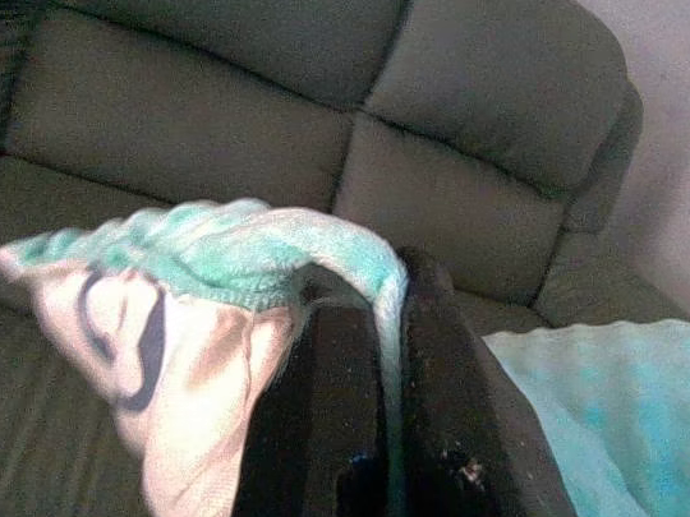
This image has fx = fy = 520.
Point (8, 409) to point (436, 512), how far?
A: 6.5 inches B: 11.6 inches C: 20.5 inches D: 36.3 inches
Answer:
C
Is point (8, 409) further away from the camera than point (408, 333)?
A: Yes B: No
Answer:
A
how far behind point (436, 512), depth-wise, is point (383, 254)?
A: 0.7 inches B: 1.2 inches
Answer:
B
Camera-to-point (21, 421) range?
A: 39.3 inches B: 18.1 inches C: 185.1 inches D: 85.3 inches
Answer:
B
